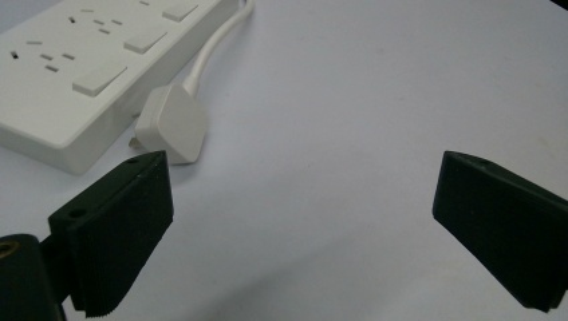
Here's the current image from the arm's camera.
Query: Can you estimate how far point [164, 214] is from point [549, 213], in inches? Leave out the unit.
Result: 4
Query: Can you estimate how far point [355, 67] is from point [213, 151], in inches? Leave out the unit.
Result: 6
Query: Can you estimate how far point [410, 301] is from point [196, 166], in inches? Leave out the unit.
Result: 5
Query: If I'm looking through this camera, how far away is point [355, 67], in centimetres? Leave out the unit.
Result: 26
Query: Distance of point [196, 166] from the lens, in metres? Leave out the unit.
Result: 0.17
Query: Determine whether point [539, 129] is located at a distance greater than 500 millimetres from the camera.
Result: No
